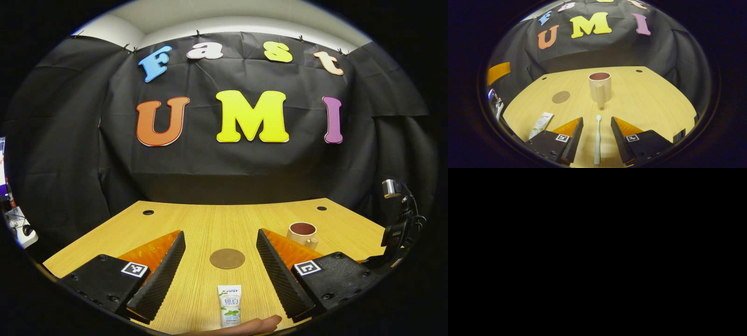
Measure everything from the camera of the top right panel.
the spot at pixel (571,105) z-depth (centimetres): 25.8
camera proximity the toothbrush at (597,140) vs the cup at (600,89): toothbrush
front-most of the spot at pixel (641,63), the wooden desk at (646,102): wooden desk at (646,102)
